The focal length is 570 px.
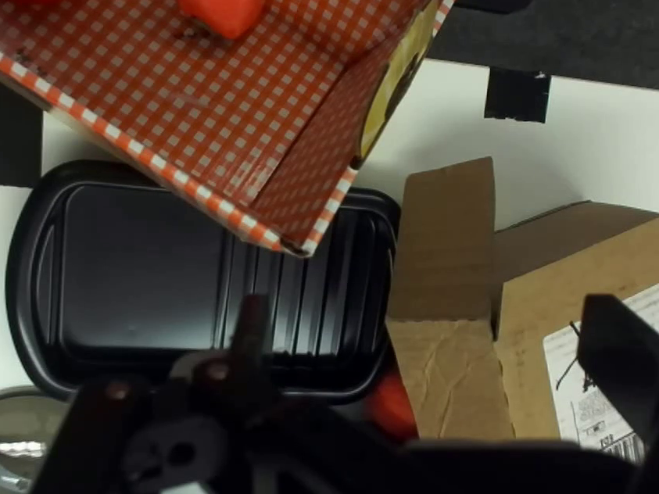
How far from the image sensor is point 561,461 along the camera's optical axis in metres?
0.094

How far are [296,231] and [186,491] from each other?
0.267 m

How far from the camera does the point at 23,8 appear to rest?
317mm

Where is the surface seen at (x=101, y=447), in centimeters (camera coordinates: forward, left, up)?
(9.2, 3.7, -3.2)

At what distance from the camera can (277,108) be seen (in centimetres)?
35.0

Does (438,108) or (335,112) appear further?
(438,108)

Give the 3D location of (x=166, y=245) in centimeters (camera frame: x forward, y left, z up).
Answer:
(37.1, 10.6, 0.1)

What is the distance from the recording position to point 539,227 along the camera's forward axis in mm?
387

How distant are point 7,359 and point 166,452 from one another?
0.307 meters

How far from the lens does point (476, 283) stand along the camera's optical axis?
1.009 feet

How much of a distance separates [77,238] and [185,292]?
76 millimetres

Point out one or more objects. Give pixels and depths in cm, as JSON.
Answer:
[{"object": "brown corrugated cardboard box", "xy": [638, 258], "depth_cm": 32.1}, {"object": "white paper label", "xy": [599, 419], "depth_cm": 32.7}]

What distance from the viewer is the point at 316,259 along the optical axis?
39.9 centimetres

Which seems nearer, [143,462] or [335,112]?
[143,462]

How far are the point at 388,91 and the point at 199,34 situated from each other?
16.0 centimetres

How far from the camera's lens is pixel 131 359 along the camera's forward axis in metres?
0.379

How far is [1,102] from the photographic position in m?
0.331

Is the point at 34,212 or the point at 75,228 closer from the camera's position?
the point at 34,212
